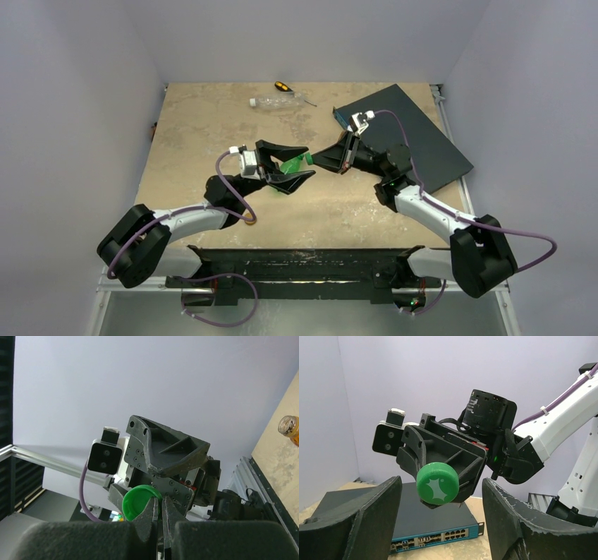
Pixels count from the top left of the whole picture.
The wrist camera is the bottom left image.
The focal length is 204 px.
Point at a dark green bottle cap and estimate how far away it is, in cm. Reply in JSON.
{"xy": [137, 503], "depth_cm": 14.8}
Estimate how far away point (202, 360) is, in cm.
65.2
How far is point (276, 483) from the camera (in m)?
0.535
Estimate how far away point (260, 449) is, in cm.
68.1
